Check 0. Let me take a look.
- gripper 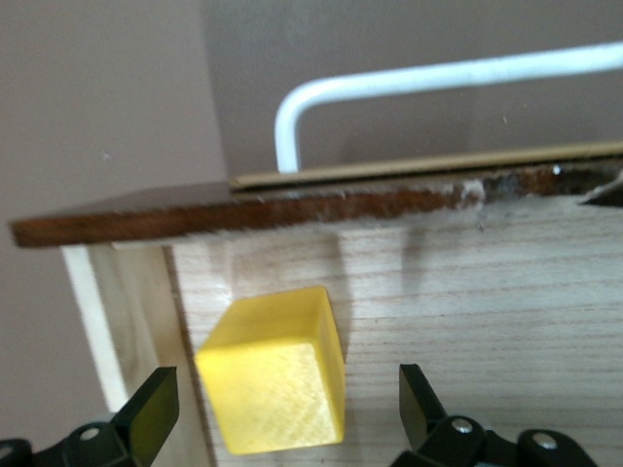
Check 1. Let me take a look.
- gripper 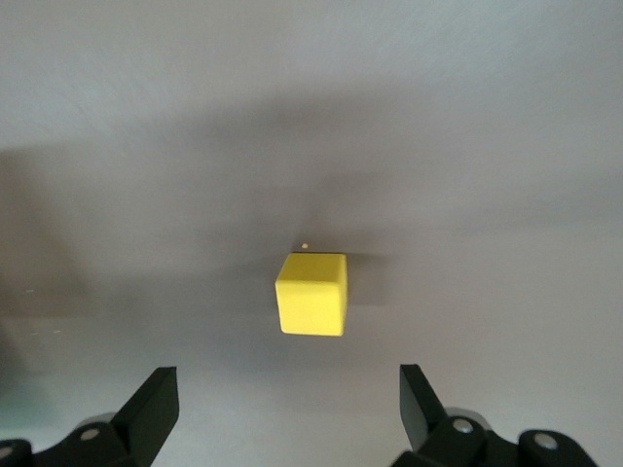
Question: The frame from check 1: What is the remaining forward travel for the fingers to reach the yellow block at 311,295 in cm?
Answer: 11.8 centimeters

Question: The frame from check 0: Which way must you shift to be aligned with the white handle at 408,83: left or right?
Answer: right

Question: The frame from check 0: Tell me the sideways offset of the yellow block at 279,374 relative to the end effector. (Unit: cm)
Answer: left: 0.2 centimeters

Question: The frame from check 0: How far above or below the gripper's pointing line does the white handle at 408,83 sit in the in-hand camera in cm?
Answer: up: 14.8 centimeters

